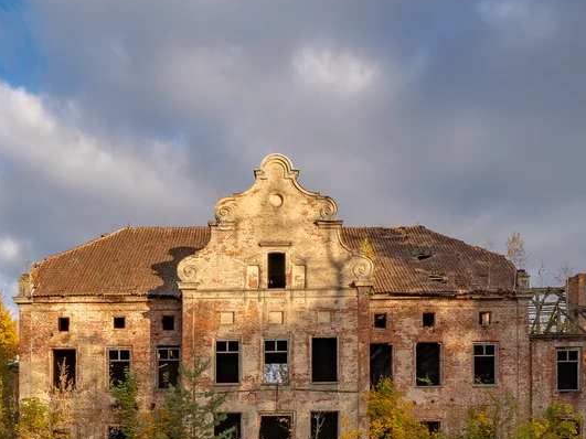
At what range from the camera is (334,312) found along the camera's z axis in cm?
2305

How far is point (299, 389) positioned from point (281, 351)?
143 centimetres

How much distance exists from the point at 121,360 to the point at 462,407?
12.4 m

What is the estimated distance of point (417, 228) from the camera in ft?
93.9

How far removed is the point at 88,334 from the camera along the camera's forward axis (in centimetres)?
2455

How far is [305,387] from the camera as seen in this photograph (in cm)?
2270

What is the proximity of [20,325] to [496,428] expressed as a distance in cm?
1749

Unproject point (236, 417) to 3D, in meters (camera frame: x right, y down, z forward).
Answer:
(-1.94, 6.82, 22.90)

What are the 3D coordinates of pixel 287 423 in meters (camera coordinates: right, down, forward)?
(-0.19, 6.97, 22.80)

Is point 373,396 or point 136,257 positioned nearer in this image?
point 373,396

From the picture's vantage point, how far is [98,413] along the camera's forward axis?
79.3 feet

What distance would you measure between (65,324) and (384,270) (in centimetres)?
1204

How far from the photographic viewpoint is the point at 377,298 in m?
24.3

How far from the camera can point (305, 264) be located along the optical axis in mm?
23292

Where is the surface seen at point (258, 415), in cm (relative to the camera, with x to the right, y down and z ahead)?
(-116, 665, 2261)

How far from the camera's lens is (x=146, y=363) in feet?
79.8

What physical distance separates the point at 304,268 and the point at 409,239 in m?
6.36

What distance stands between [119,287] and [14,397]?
6.08 metres

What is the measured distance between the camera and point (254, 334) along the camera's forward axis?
23040mm
